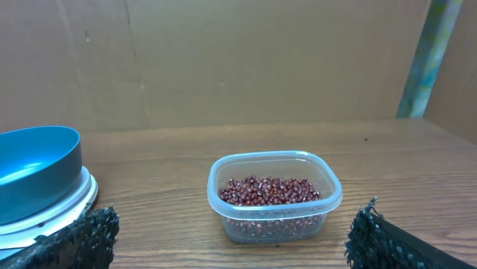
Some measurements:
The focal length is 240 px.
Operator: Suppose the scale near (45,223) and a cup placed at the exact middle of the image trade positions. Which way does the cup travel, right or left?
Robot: left
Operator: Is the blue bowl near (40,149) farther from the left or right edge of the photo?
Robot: right
